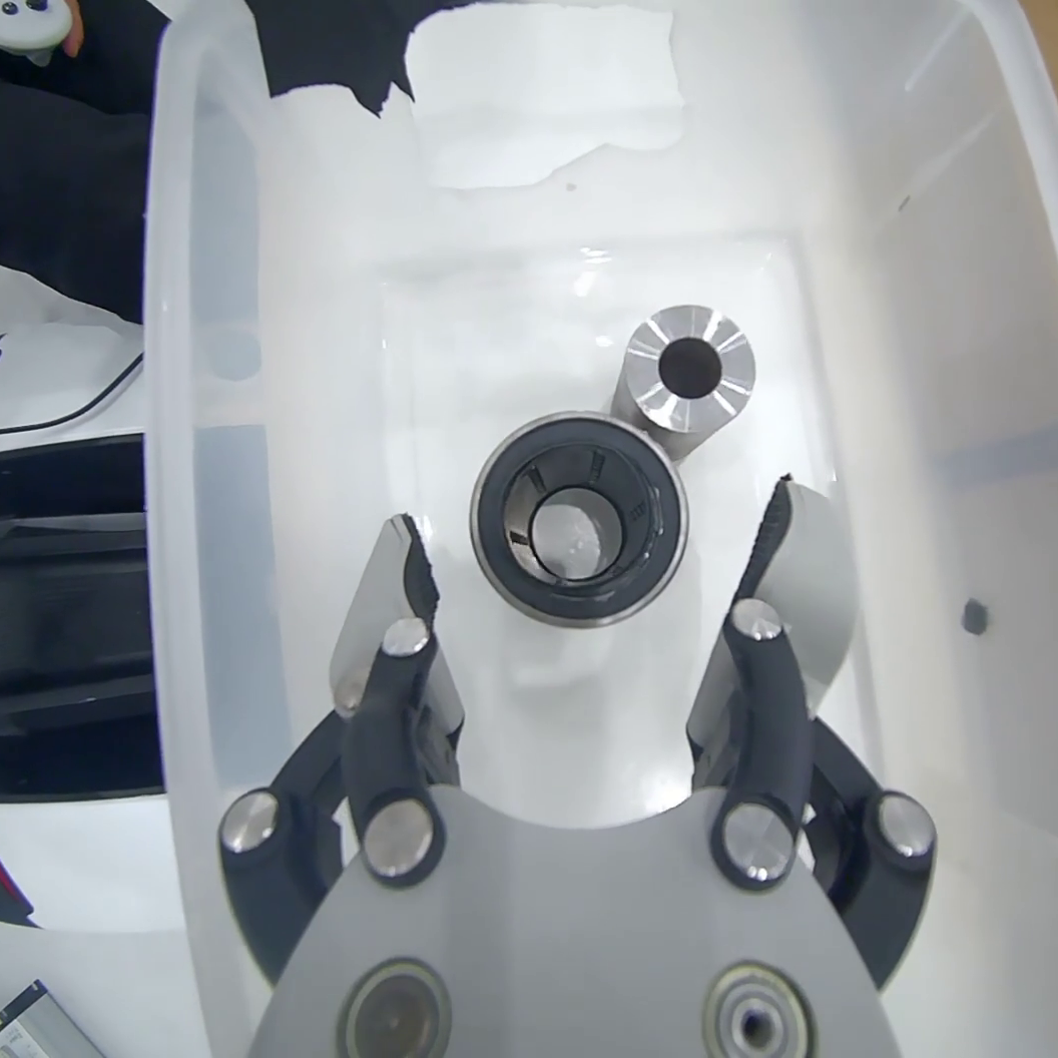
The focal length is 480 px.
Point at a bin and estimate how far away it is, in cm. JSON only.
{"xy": [927, 353], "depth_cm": 13.9}
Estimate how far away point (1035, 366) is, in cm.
10.3
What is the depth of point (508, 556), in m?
0.111
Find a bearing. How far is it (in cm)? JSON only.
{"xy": [502, 542], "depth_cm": 11.1}
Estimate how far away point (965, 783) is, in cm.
13.9
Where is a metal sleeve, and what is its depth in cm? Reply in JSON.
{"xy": [676, 405], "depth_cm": 13.5}
